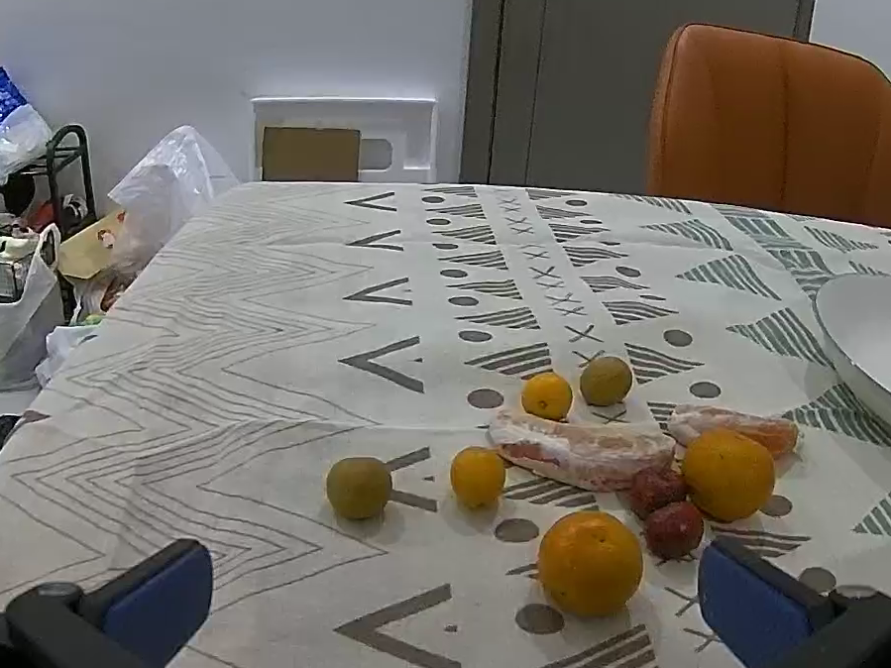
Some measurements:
The orange fruit at column 590, row 556 lies at roughly 248 millimetres from the camera.
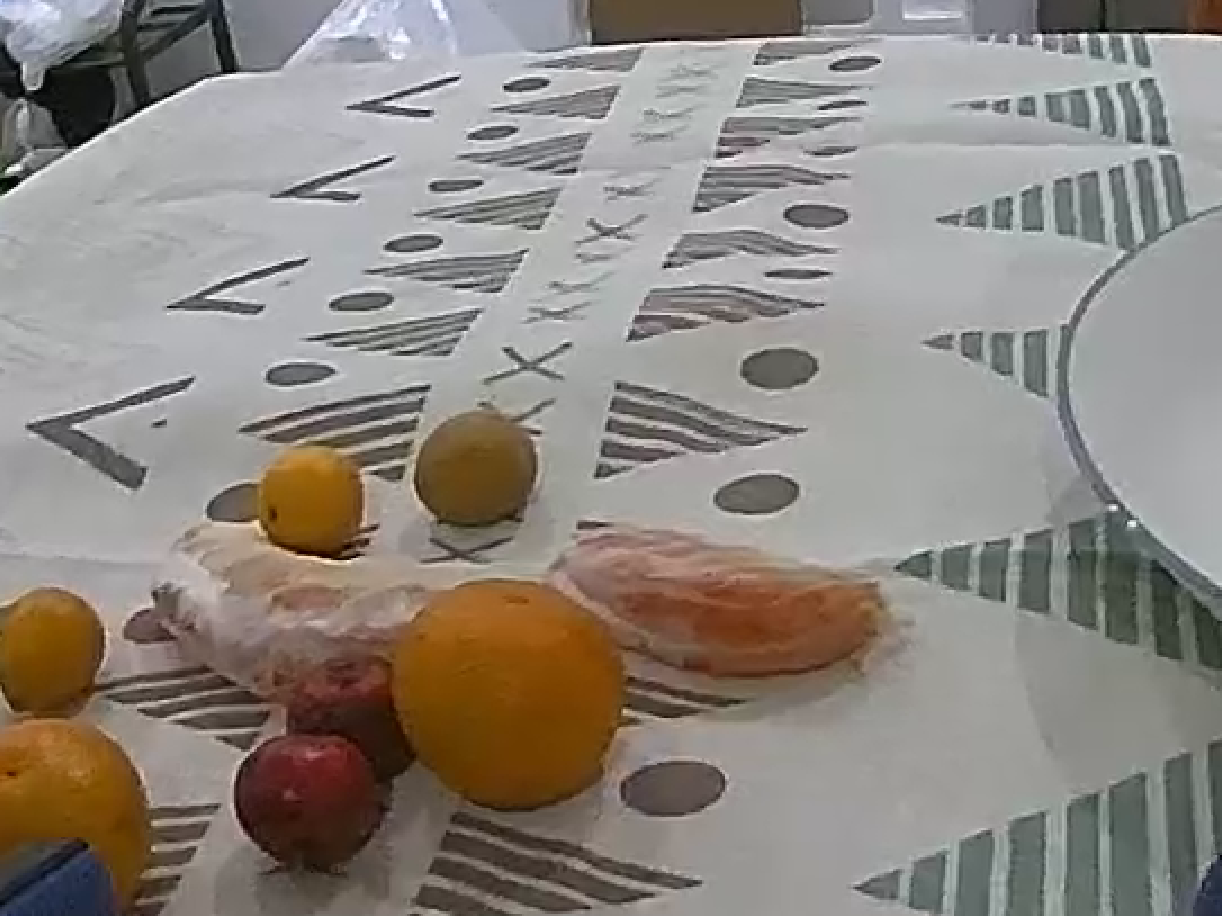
The small red fruit at column 304, row 788 lies at roughly 280 millimetres from the camera.
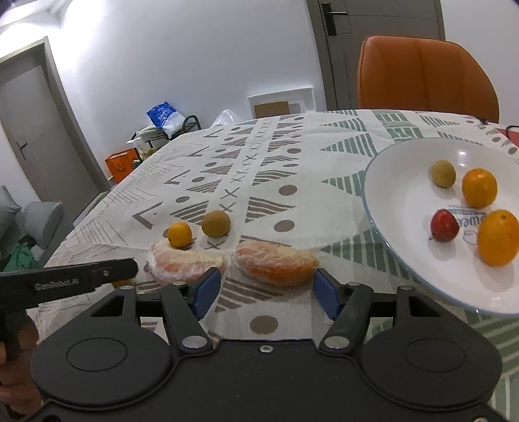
The yellow-green fruit at column 217, row 221 lies at roughly 216 millimetres from the camera.
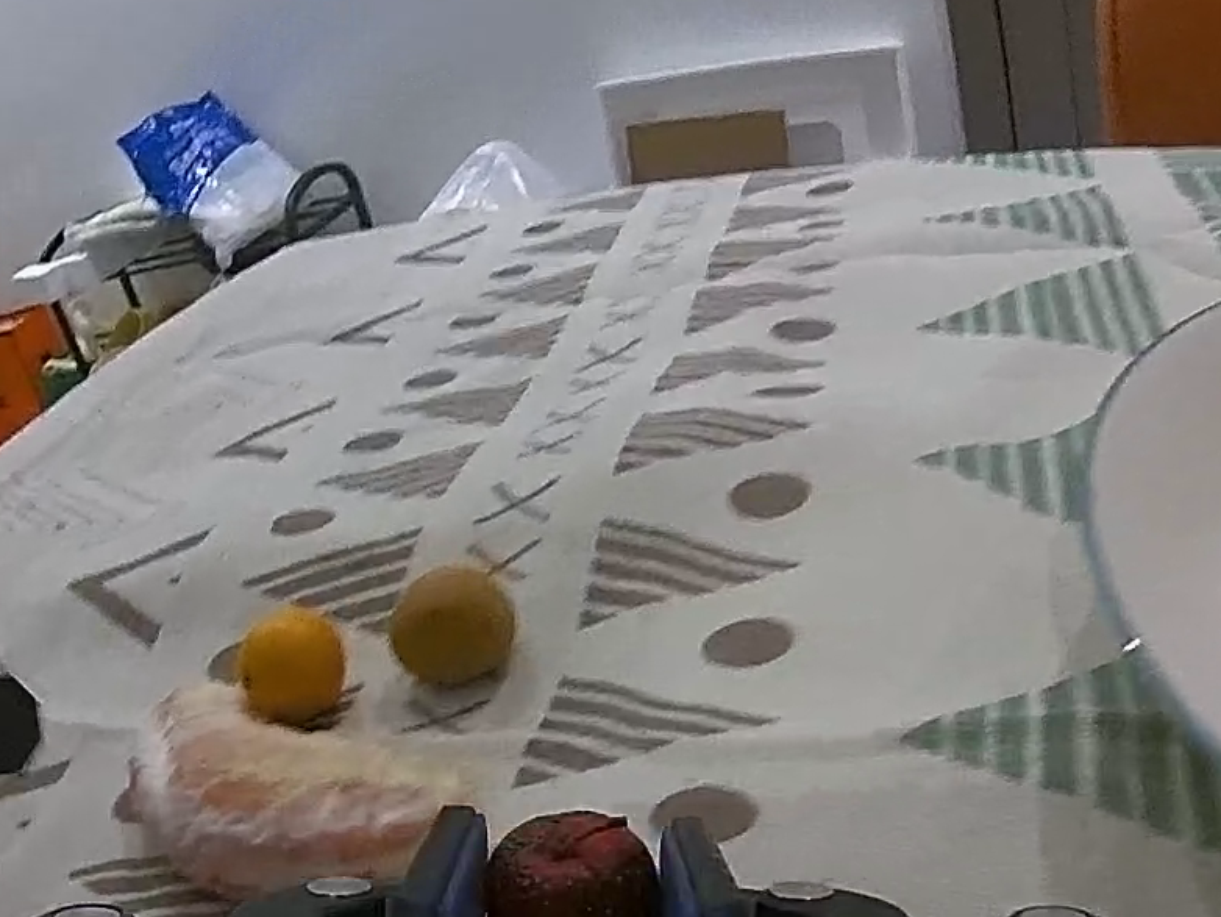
The small yellow fruit at column 292, row 664 lies at roughly 244 millimetres from the camera.
